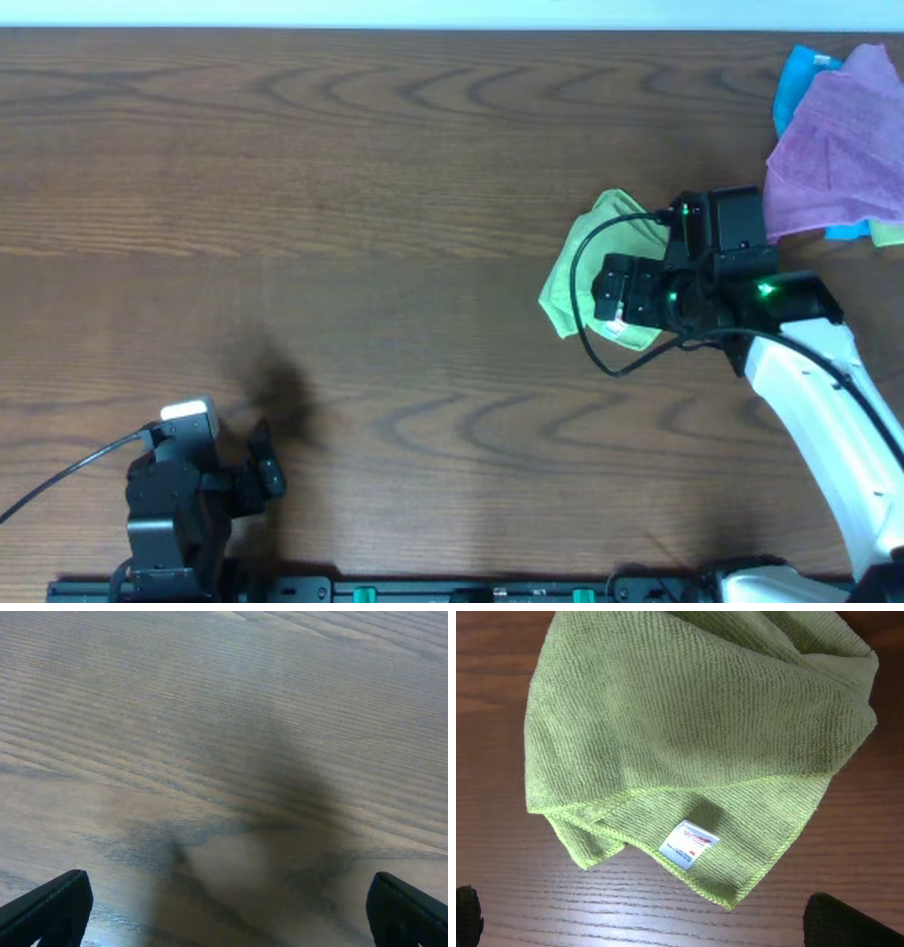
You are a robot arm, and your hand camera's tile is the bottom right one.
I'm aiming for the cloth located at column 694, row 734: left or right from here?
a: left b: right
b: right
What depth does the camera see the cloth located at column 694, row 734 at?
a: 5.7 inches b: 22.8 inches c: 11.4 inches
a: 5.7 inches
